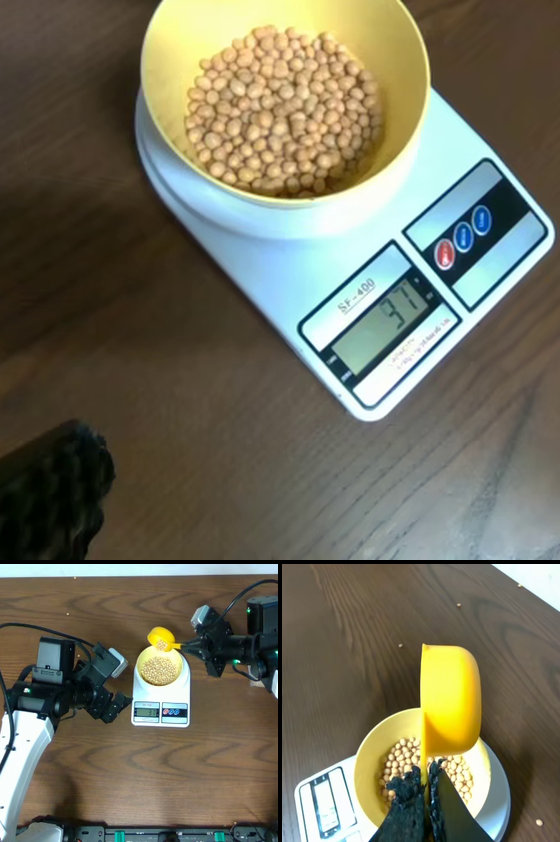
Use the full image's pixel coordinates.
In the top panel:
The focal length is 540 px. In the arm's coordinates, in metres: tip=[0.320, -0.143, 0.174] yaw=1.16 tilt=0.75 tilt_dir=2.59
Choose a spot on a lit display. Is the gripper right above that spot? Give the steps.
Lit display: pixel (385, 323)
Spot straight below the gripper: (291, 431)
Error right in the picture ≈ 0.044 m
Error up in the picture ≈ 0.052 m
Picture right, in the arm's axes = (cos(yaw), sin(yaw)) = (cos(1.16), sin(1.16)) = (0.399, 0.917)
Picture up, in the arm's axes = (-sin(yaw), cos(yaw)) = (-0.917, 0.399)
Move = error right × picture right + error up × picture up = 0.044 × (0.399, 0.917) + 0.052 × (-0.917, 0.399) = (-0.030, 0.061) m
Target = tip + move = (0.320, -0.143) + (-0.030, 0.061) = (0.290, -0.082) m
Distance to move = √((-0.030)² + 0.061²) = 0.068 m
Lined up (within 0.02 m)? 0.068 ≥ 0.02, so no
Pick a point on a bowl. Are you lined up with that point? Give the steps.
Bowl: pixel (176, 30)
Spot straight below the gripper: (291, 431)
Error right in the picture ≈ -0.059 m
Error up in the picture ≈ 0.165 m
Picture right, in the arm's axes = (cos(yaw), sin(yaw)) = (cos(1.16), sin(1.16)) = (0.399, 0.917)
Picture up, in the arm's axes = (-sin(yaw), cos(yaw)) = (-0.917, 0.399)
Move = error right × picture right + error up × picture up = -0.059 × (0.399, 0.917) + 0.165 × (-0.917, 0.399) = (-0.175, 0.012) m
Target = tip + move = (0.320, -0.143) + (-0.175, 0.012) = (0.145, -0.131) m
Distance to move = √((-0.175)² + 0.012²) = 0.175 m
Lined up (within 0.02 m)? 0.175 ≥ 0.02, so no
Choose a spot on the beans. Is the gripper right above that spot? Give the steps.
Beans: pixel (283, 105)
Spot straight below the gripper: (291, 431)
Error right in the picture ≈ -0.011 m
Error up in the picture ≈ 0.148 m
Picture right, in the arm's axes = (cos(yaw), sin(yaw)) = (cos(1.16), sin(1.16)) = (0.399, 0.917)
Picture up, in the arm's axes = (-sin(yaw), cos(yaw)) = (-0.917, 0.399)
Move = error right × picture right + error up × picture up = -0.011 × (0.399, 0.917) + 0.148 × (-0.917, 0.399) = (-0.140, 0.049) m
Target = tip + move = (0.320, -0.143) + (-0.140, 0.049) = (0.180, -0.094) m
Distance to move = √((-0.140)² + 0.049²) = 0.148 m
Lined up (within 0.02 m)? 0.148 ≥ 0.02, so no
